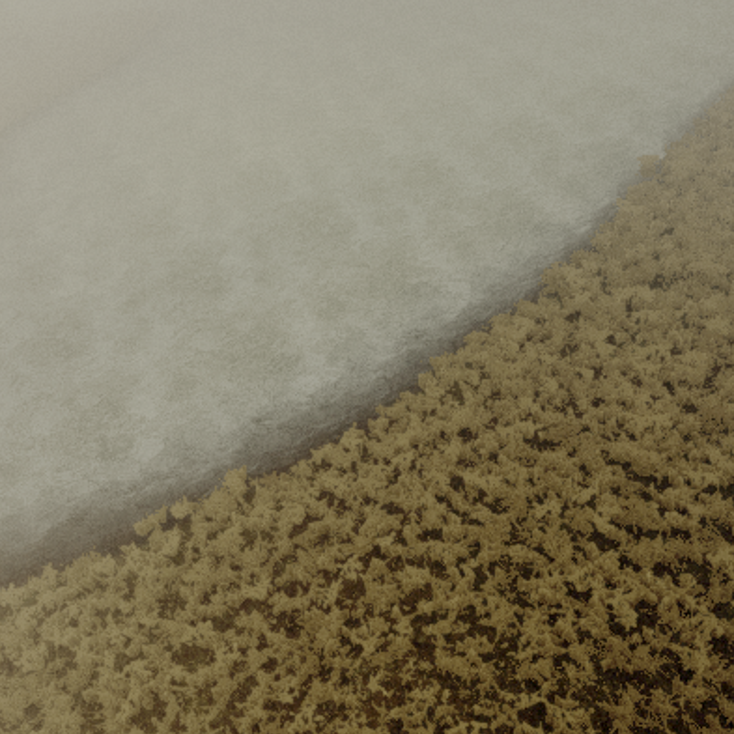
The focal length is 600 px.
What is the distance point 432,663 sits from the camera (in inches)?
425

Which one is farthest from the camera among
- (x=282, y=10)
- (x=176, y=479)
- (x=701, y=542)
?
(x=282, y=10)

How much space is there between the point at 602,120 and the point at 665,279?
38.5 feet

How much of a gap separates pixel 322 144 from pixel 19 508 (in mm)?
21071

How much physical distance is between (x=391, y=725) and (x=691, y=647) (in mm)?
5130

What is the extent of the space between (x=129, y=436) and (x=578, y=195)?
55.8 feet

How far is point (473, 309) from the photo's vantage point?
17.7 m

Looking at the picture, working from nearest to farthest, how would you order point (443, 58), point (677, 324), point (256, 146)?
point (677, 324) → point (256, 146) → point (443, 58)

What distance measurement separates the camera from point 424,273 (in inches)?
769

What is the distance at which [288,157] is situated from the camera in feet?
90.4

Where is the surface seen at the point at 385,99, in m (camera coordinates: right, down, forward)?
(0.87, -14.25, 31.50)

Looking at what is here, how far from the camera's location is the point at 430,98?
101 feet

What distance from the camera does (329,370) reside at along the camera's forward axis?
54.3ft

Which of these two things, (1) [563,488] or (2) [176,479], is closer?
(1) [563,488]

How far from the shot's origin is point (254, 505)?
1282 cm

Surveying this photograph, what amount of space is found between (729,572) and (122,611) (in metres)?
11.1

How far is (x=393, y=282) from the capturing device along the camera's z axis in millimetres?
19384

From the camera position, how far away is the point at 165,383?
16.9 meters

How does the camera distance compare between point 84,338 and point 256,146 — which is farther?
point 256,146

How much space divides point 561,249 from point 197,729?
16126mm

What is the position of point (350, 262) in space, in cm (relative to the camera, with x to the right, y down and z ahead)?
(-67, -364, 2052)

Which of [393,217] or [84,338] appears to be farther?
[393,217]

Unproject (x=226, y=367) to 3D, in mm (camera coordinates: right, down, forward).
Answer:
(-4184, -28, 17256)
